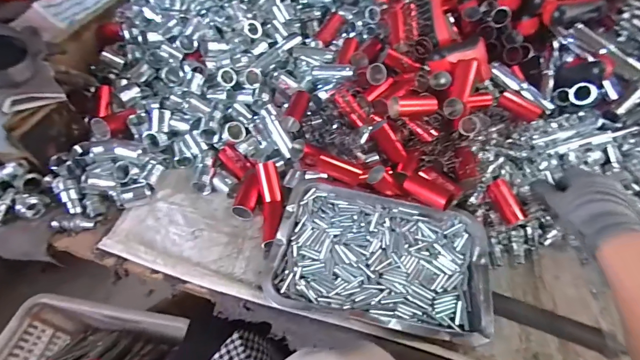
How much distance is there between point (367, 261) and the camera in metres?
0.438

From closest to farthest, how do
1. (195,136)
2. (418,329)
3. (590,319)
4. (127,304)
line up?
1. (418,329)
2. (590,319)
3. (195,136)
4. (127,304)

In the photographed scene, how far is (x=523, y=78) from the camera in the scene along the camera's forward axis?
2.021ft

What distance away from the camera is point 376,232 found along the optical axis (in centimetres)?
45.9

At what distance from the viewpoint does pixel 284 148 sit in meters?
0.523

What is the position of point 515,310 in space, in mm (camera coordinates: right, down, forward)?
(238, 159, 425)

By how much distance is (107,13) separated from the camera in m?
0.611

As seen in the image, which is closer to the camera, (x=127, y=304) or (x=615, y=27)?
(x=615, y=27)

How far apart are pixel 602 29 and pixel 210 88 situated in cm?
66.1

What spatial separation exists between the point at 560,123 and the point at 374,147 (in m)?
0.305

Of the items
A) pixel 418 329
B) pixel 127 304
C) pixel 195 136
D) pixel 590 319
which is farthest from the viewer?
pixel 127 304

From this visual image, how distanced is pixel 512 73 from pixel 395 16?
0.230 m

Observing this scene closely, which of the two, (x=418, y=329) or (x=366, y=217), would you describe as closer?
(x=418, y=329)

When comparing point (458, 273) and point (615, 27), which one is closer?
point (458, 273)

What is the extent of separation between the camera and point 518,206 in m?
0.459

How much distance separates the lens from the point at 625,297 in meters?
0.325

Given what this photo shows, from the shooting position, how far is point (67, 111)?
49.7 centimetres

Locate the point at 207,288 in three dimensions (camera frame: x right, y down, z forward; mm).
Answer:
(-134, 130, 417)

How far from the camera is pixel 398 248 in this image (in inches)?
17.81

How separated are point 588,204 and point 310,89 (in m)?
0.410

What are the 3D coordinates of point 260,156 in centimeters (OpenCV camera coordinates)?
(-8.9, -3.5, 52.3)

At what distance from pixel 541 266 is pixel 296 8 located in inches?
22.90

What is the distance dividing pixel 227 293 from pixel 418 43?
461mm
